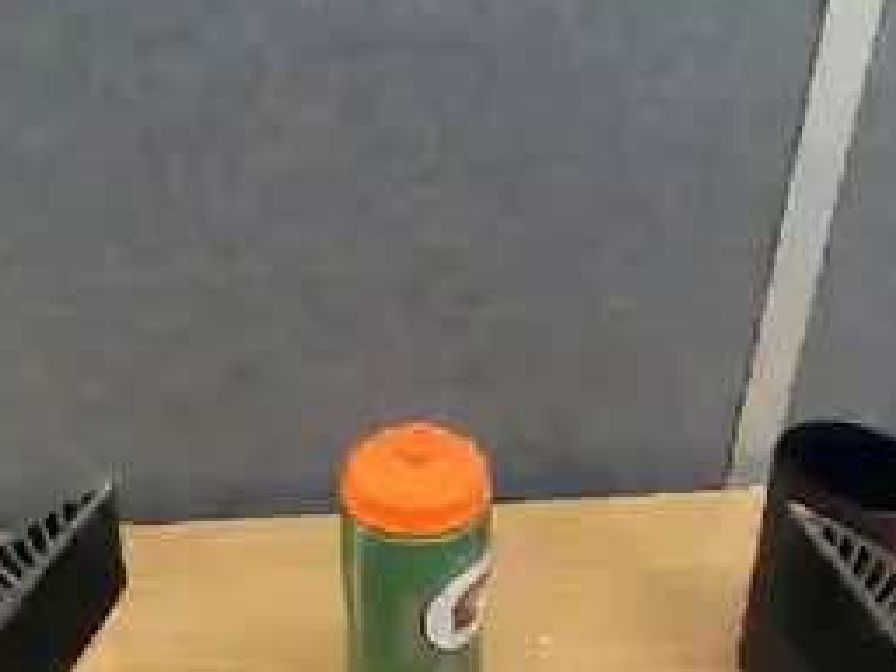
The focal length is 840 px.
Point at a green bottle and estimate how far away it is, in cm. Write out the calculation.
Pixel: (418, 659)
Edge pixels: (344, 610), (484, 610)
Size in the image = 484 - 344 = 140 px
Real size ~ 7.0 cm
Depth = focal length * real size / size in the image = 840 * 7.0 / 140 = 42.0 cm
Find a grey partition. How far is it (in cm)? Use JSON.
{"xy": [169, 190], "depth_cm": 58.2}
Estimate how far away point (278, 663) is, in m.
0.55
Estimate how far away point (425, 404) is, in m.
0.69
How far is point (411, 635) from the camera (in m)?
0.41
